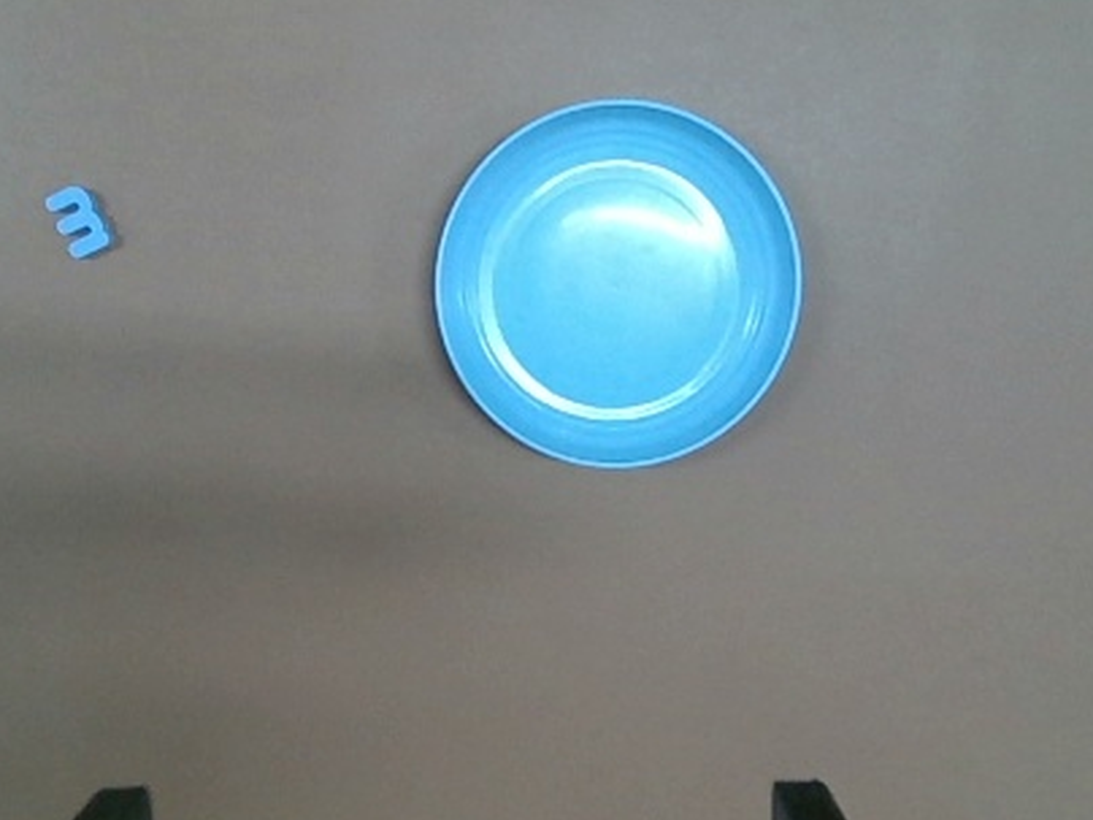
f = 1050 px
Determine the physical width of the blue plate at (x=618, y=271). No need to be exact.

0.20 m, roughly.

